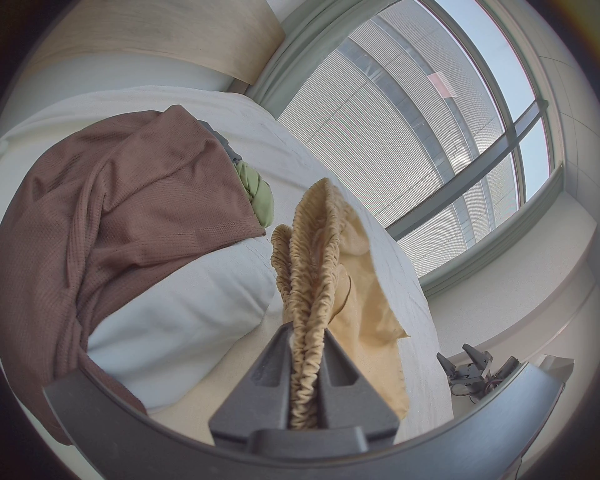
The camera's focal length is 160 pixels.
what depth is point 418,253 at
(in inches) 56.2
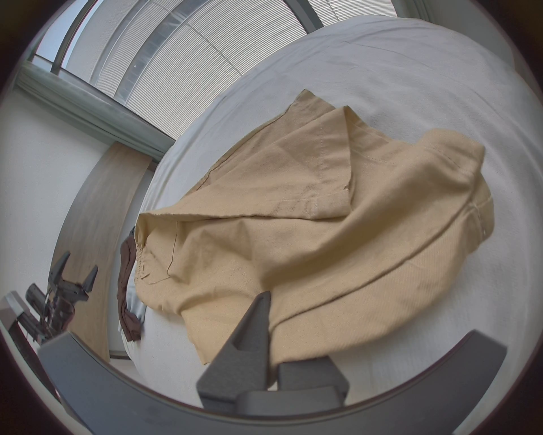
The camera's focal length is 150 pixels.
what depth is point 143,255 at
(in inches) 11.5
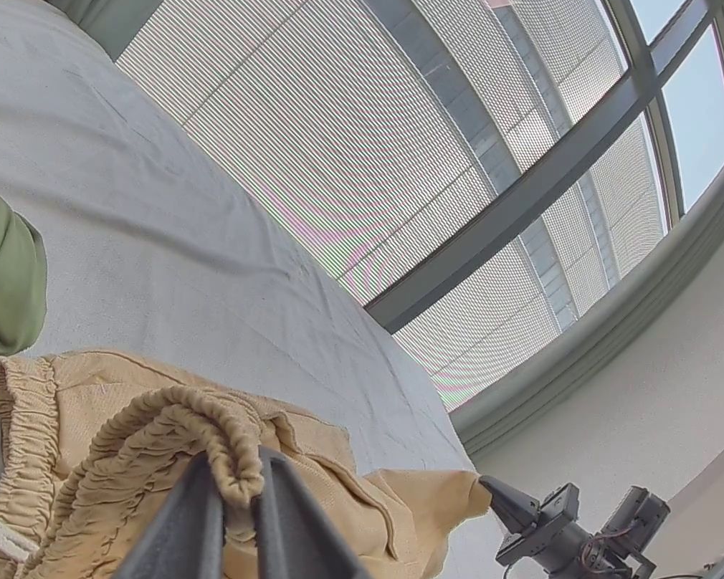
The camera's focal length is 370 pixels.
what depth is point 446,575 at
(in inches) 21.4
